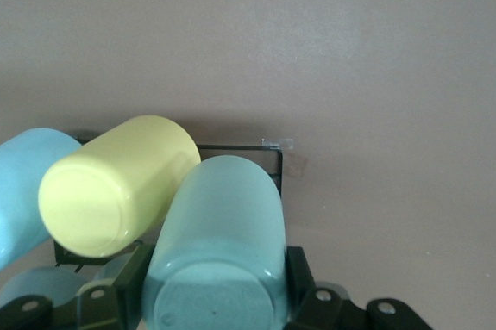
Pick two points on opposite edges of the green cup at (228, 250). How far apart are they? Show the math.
True size ≈ 5.4 cm
Edge pixels: (154, 250), (285, 250)
Apparent size = 285 - 154 = 131 px
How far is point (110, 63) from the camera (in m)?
0.315
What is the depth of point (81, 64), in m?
0.316
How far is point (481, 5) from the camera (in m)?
0.299
